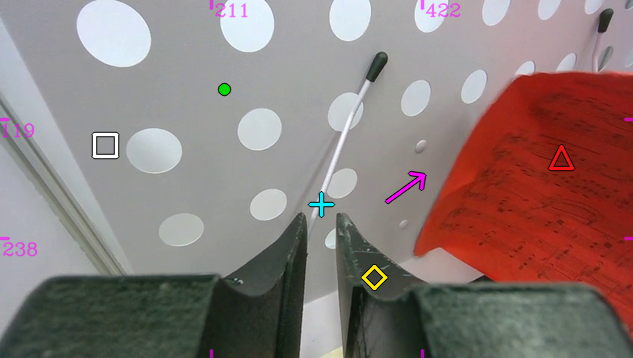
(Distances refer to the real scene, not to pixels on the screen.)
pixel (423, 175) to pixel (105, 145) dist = 17.3 cm
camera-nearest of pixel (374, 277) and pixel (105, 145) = Pixel (374, 277)
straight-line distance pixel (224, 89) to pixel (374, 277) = 9.0 cm
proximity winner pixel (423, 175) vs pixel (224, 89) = Pixel (224, 89)
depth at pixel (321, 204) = 18.2 cm
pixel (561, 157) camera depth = 17.9 cm
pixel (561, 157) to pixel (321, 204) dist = 13.8 cm
